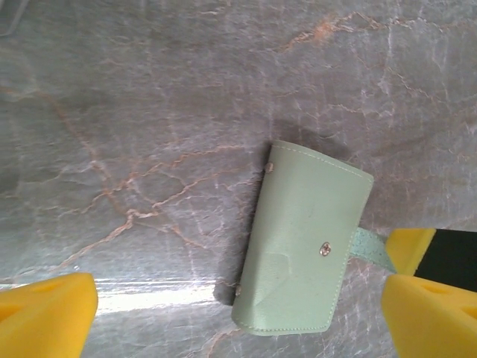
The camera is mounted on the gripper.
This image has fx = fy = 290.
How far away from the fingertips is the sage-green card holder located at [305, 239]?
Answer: 3.3 inches
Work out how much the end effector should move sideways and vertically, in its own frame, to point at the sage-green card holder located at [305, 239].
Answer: right: 1.5 inches, then down: 1.3 inches
